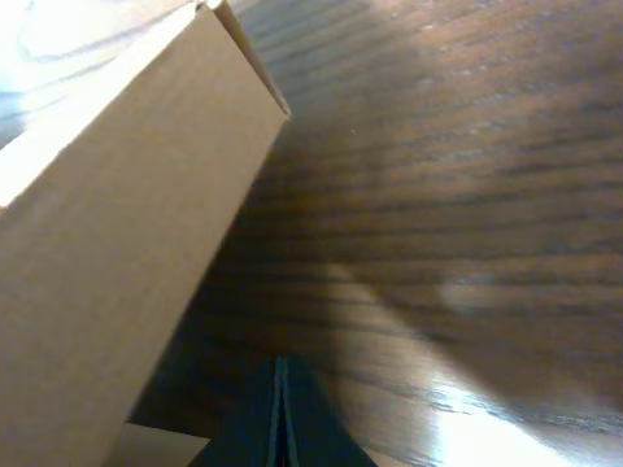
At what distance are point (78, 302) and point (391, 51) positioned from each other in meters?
0.106

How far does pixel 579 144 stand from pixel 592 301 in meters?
0.035

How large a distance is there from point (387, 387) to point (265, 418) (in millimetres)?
65

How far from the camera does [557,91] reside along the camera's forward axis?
10.1 centimetres

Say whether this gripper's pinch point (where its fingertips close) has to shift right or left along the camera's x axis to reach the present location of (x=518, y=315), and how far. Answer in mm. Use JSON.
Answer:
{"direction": "right", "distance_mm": 56}

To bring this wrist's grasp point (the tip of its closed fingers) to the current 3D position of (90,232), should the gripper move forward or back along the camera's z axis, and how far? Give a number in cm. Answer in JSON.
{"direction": "back", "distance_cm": 2.9}

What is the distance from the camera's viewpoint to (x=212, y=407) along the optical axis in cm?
16.1

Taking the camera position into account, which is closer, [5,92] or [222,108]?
[222,108]

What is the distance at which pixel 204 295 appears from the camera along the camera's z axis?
16.5 cm

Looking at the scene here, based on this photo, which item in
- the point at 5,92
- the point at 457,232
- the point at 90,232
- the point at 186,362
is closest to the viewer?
the point at 90,232

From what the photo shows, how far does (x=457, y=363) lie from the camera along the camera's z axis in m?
0.111

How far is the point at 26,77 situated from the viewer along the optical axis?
0.267m

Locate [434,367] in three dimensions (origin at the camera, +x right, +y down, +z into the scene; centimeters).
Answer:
(3.3, 3.6, 11.5)

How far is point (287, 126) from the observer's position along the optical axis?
14.4 cm

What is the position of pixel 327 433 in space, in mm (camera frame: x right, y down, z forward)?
(2, 29, 62)

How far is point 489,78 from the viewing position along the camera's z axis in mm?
109

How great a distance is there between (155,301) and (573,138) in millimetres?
97

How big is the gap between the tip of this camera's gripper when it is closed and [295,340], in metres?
0.045

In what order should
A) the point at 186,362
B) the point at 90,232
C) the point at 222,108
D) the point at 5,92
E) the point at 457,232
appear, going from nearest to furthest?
the point at 90,232, the point at 222,108, the point at 457,232, the point at 186,362, the point at 5,92

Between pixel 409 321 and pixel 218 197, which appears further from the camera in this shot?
pixel 409 321

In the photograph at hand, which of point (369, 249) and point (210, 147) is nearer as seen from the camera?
point (210, 147)

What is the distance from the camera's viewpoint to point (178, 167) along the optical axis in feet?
0.261

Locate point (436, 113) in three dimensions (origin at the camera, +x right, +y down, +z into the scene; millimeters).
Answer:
(34, -32, 116)

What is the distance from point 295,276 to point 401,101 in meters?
0.064

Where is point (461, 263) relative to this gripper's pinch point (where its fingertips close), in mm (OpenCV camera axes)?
(45, -27, 17)

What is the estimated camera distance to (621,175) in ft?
0.308
